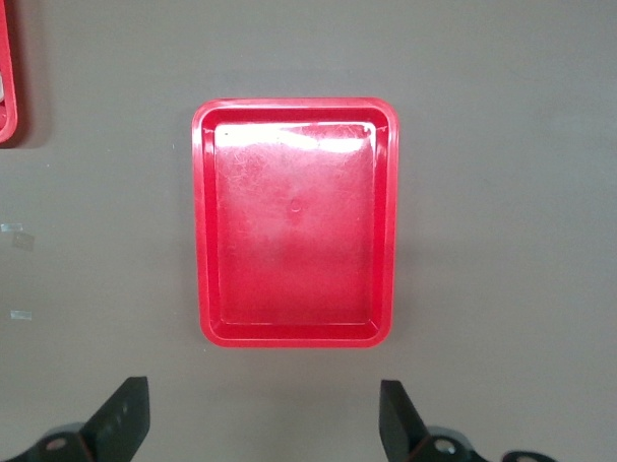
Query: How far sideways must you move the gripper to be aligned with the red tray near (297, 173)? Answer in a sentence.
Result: That's 0.018 meters to the right.
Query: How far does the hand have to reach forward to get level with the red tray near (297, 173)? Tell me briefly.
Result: Looks like 0.386 meters.
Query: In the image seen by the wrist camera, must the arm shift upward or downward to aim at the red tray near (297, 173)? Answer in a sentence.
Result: The gripper should go up.
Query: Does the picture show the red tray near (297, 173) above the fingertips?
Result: Yes.
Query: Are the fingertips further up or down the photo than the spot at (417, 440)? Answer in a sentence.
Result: In the photo, the fingertips appear further up.
